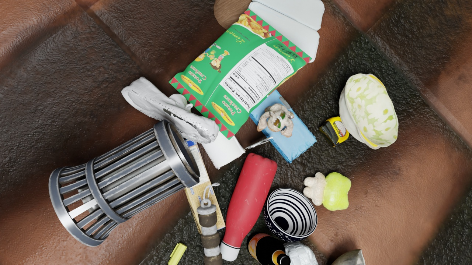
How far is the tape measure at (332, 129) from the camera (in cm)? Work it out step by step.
Edge pixels: (327, 119), (341, 142)
Actual size parallel to the image plane ≈ 6.8 cm
Size in the image = √((341 - 327)² + (142 - 119)²) = 27 px
Focal length ≈ 340 px
Distance = focal length · actual size / size in the image = 340 · 6.8 / 27 = 85.6 cm
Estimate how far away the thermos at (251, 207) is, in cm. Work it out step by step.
Edge pixels: (264, 157), (224, 260)
Actual size parallel to the image plane ≈ 24.4 cm
Size in the image = √((264 - 224)² + (260 - 157)²) = 110 px
Distance = focal length · actual size / size in the image = 340 · 24.4 / 110 = 75.4 cm
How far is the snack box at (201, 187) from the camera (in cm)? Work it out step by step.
Edge pixels: (190, 140), (218, 230)
Actual size parallel to the image plane ≈ 20.6 cm
Size in the image = √((218 - 190)² + (230 - 140)²) = 94 px
Distance = focal length · actual size / size in the image = 340 · 20.6 / 94 = 74.5 cm
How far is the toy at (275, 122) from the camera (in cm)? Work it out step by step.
Edge pixels: (259, 118), (293, 126)
Actual size parallel to the image plane ≈ 7.6 cm
Size in the image = √((293 - 259)² + (126 - 118)²) = 35 px
Distance = focal length · actual size / size in the image = 340 · 7.6 / 35 = 73.8 cm
